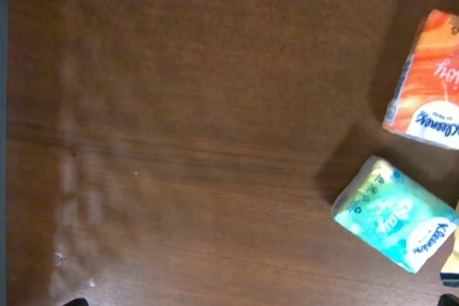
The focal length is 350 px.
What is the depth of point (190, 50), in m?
0.248
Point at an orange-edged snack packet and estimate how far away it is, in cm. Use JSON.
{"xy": [456, 58], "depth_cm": 21.0}
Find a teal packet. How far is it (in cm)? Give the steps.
Pixel: (385, 209)
Edge pixels: (350, 183), (439, 247)
Size in pixels = √((439 - 350)² + (247 - 183)²) = 110 px
Actual size ≈ 7.6 cm
Depth = focal length · actual size / size in pixels = 350 · 7.6 / 110 = 24.2 cm
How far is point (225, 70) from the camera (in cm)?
25.0
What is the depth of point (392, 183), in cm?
23.1
